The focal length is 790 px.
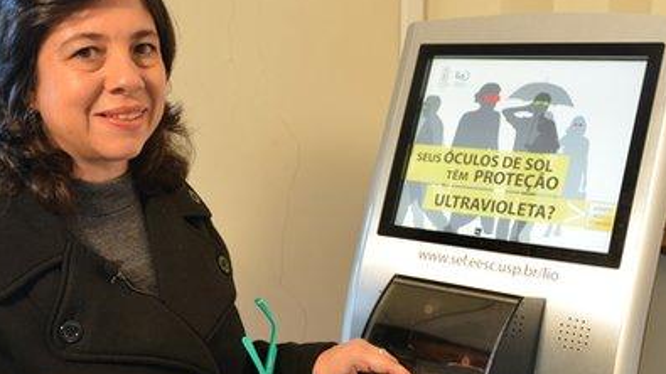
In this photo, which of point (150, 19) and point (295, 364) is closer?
point (150, 19)

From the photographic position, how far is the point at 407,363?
120cm

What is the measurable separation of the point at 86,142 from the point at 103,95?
6 centimetres

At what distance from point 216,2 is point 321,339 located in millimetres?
906

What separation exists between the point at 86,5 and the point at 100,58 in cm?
6

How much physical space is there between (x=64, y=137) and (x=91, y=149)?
0.04m

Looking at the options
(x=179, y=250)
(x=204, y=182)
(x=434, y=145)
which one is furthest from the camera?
(x=204, y=182)

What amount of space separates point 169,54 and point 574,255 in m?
0.65

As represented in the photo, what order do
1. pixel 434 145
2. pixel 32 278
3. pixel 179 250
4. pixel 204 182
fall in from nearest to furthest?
pixel 32 278 < pixel 179 250 < pixel 434 145 < pixel 204 182

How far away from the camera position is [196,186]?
1.84m

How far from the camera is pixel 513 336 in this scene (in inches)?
45.4

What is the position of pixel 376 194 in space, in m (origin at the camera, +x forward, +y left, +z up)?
(1.39, -0.08, -0.01)

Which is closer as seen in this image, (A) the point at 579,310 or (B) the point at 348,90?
(A) the point at 579,310

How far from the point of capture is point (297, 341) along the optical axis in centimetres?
204

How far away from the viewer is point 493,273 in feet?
4.03

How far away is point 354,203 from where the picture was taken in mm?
2083

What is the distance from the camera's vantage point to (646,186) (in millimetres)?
1117

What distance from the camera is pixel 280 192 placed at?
1.95 meters

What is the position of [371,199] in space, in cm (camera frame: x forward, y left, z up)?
(140, -7, -2)

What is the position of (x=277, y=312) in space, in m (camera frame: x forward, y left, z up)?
(2.00, 0.14, -0.32)

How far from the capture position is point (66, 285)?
940mm

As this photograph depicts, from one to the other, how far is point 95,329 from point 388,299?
20.2 inches
